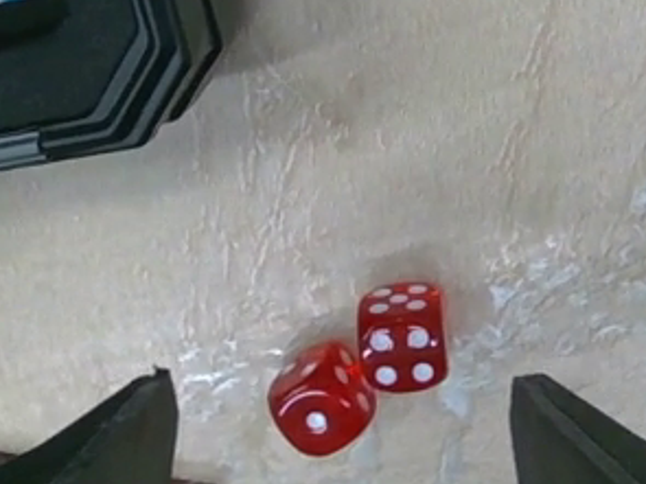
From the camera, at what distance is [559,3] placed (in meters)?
0.181

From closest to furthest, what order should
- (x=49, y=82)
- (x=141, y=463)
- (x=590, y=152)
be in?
1. (x=141, y=463)
2. (x=49, y=82)
3. (x=590, y=152)

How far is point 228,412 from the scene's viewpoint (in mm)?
226

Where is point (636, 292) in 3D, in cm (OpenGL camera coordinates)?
(6.6, -1.0, -20.1)

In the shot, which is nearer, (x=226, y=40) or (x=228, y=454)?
(x=226, y=40)

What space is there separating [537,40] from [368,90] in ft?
0.116

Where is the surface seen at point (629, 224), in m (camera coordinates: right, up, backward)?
(0.064, 0.004, -0.195)

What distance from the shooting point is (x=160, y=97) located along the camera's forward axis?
14.6 centimetres

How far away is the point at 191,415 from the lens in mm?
227

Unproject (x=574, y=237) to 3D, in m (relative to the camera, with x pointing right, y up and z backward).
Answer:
(0.053, 0.001, -0.198)

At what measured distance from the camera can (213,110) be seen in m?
0.199

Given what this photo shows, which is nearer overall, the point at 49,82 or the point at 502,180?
the point at 49,82

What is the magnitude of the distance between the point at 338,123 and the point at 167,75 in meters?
0.059

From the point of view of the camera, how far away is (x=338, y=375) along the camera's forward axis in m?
0.203

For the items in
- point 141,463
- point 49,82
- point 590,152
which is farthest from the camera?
point 590,152

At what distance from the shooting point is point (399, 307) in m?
0.197

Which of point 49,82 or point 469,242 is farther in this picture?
point 469,242

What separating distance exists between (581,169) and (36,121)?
0.107m

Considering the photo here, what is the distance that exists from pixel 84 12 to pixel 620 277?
4.79 inches

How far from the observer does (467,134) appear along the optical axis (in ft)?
0.634

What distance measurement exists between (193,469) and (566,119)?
120 mm

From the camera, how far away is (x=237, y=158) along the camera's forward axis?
202 millimetres

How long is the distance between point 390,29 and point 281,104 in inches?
1.09
